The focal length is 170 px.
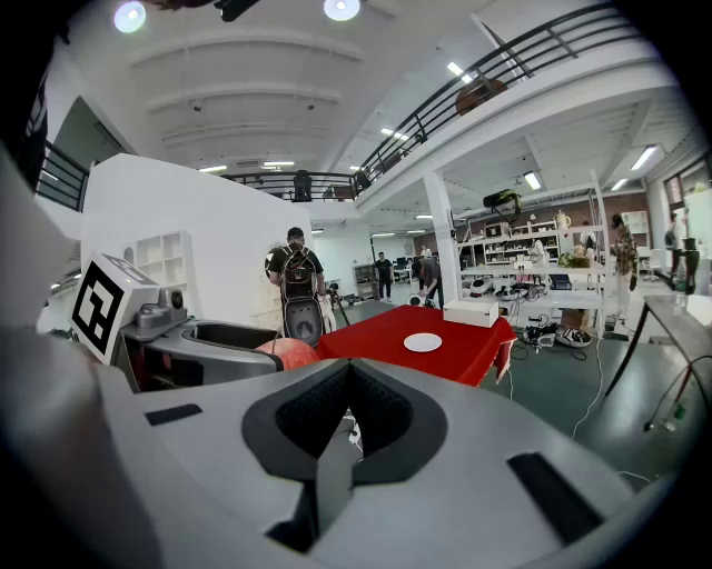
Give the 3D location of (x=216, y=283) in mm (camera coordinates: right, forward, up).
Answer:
(-1449, 1480, -43)

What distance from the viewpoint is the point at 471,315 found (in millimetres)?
683

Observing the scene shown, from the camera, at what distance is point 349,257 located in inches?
212.55

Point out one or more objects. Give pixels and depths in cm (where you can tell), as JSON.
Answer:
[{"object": "apple", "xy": [288, 351]}, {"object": "white plate", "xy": [423, 342], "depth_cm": 65.4}]

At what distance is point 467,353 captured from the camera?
1.635ft

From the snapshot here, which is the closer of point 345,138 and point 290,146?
point 345,138

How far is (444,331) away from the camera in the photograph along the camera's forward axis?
71.1 centimetres

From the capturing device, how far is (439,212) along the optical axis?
2.34 m

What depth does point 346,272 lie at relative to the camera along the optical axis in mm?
5339

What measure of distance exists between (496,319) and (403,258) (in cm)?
582.3

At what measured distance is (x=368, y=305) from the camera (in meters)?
4.25

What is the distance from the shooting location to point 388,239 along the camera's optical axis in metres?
6.24

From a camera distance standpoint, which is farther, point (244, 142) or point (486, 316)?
point (244, 142)

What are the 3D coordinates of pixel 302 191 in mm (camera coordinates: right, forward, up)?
(-1337, 3920, 2261)

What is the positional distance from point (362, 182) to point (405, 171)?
77.05 inches

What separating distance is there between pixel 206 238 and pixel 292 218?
119.8 centimetres

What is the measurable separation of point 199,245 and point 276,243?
95.0cm

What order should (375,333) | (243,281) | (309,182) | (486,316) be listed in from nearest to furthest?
1. (486,316)
2. (375,333)
3. (243,281)
4. (309,182)
